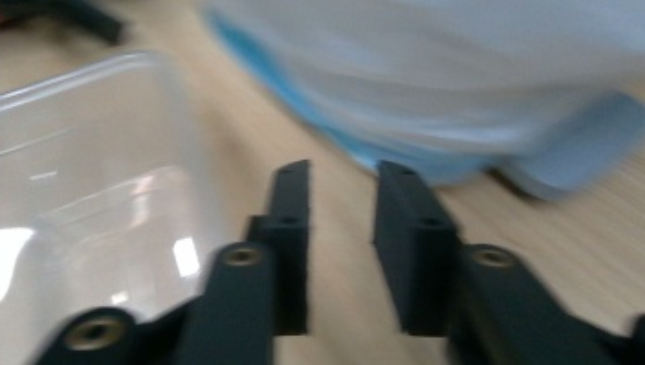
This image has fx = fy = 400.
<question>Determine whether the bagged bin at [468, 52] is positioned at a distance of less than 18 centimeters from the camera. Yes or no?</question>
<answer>yes</answer>
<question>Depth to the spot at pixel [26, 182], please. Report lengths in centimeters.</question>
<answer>Roughly 21.4 centimeters from the viewpoint.</answer>
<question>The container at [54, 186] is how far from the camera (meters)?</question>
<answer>Roughly 0.211 meters from the viewpoint.</answer>
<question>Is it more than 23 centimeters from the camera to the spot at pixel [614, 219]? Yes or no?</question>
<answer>no</answer>
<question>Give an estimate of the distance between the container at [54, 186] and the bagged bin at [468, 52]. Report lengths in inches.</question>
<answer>Roughly 8.5 inches in a straight line.</answer>
